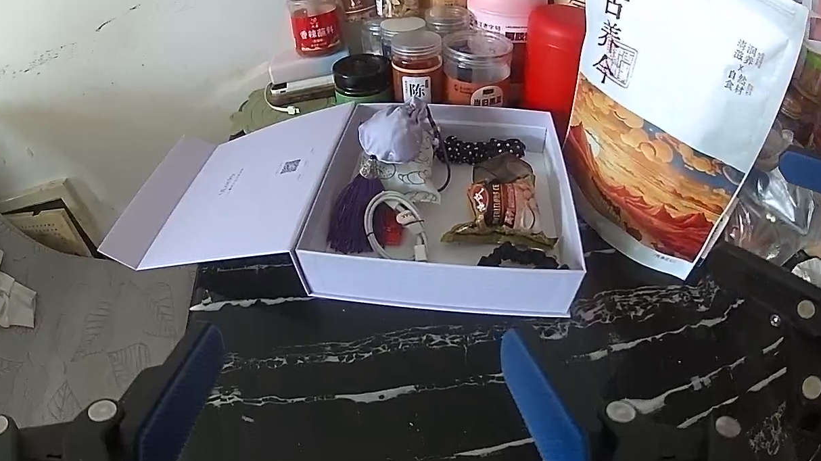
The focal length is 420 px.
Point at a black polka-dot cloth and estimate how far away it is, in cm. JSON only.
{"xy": [461, 151], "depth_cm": 44.6}
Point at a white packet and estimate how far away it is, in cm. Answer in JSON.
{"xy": [690, 48], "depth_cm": 21.7}
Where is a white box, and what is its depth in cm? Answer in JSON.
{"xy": [254, 195], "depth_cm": 40.5}
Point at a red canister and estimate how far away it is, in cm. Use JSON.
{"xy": [555, 30], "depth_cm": 38.7}
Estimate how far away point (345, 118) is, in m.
0.446
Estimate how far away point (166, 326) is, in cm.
67.6
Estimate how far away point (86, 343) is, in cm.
63.8
